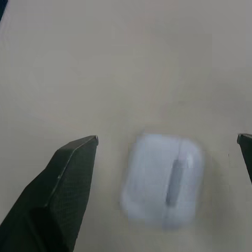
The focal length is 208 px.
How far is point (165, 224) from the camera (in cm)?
9.7
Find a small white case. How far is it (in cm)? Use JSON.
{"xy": [162, 180], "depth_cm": 10.3}
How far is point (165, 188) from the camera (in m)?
0.101
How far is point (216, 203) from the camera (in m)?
0.097
